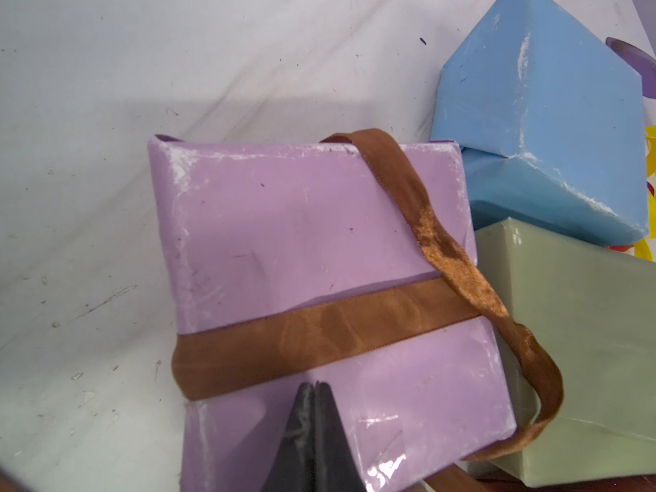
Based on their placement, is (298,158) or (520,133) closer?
(298,158)

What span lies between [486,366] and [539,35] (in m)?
0.197

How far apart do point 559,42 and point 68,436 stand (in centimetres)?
35.7

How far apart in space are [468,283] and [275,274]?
0.276 ft

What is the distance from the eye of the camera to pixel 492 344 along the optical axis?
12.9cm

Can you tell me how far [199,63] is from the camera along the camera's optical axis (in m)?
0.180

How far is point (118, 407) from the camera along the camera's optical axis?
0.140 meters

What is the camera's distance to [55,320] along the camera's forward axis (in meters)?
0.135

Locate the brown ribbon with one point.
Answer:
(327, 336)

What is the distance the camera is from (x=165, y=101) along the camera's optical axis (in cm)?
16.9

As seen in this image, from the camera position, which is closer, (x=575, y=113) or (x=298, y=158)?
(x=298, y=158)

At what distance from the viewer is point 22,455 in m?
0.124

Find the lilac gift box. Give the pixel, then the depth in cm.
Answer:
(305, 238), 10.5 cm

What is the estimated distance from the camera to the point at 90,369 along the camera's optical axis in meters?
0.138

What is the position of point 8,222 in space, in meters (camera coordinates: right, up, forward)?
(-0.162, 0.011, 0.134)

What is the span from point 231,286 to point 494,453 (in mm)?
133

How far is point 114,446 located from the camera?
5.38 inches

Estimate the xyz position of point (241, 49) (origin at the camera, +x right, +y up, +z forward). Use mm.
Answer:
(-62, 130, 192)

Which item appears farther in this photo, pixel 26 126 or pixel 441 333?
pixel 26 126
